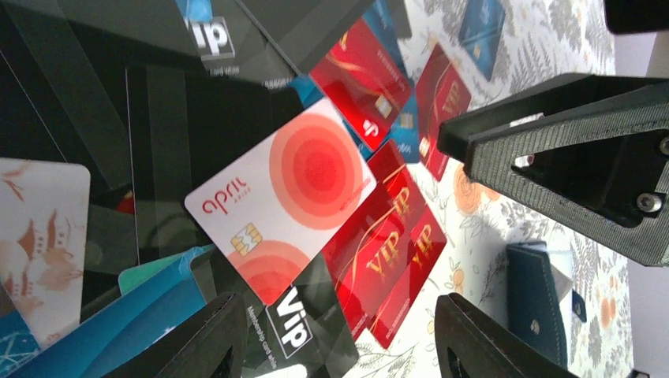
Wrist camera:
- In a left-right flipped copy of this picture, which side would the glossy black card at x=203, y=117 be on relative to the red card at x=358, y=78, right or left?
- Right
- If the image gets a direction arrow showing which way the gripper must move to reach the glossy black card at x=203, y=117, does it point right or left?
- Left
